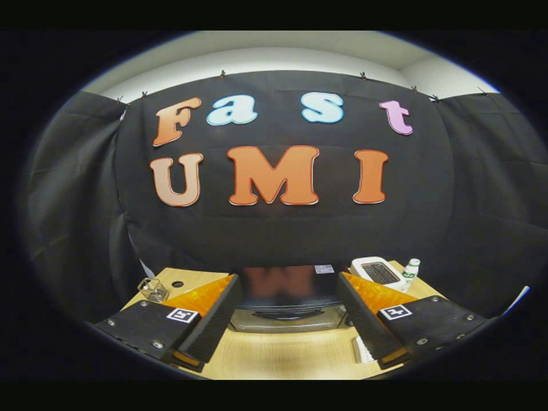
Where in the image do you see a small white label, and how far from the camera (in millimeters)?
(324, 269), 530 millimeters

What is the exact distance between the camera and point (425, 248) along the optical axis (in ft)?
2.575

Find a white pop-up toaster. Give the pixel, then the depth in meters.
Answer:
[377, 271], 0.523 meters

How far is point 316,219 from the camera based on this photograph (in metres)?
0.793

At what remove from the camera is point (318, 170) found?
0.758 m

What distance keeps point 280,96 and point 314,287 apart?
87.4 centimetres

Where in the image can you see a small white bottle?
[410,273]

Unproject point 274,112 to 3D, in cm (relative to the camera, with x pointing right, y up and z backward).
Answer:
(-0.7, 47.1, -73.4)

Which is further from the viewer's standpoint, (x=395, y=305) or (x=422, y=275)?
(x=422, y=275)

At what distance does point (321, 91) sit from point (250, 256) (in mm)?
956

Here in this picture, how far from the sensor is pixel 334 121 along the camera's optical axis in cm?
72.9

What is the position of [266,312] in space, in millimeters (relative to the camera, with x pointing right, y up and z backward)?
(-22, -265, -343)

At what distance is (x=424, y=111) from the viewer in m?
0.670

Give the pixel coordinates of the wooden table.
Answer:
[283,357]

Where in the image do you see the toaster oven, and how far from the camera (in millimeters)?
(288, 303), 372 millimeters

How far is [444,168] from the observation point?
712 mm

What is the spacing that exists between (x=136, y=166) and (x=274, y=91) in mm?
840

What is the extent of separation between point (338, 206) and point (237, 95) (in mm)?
762

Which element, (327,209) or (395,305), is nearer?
(395,305)

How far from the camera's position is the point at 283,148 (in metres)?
0.756

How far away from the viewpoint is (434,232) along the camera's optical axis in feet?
2.516

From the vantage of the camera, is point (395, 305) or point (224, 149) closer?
point (395, 305)

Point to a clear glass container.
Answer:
[153,290]
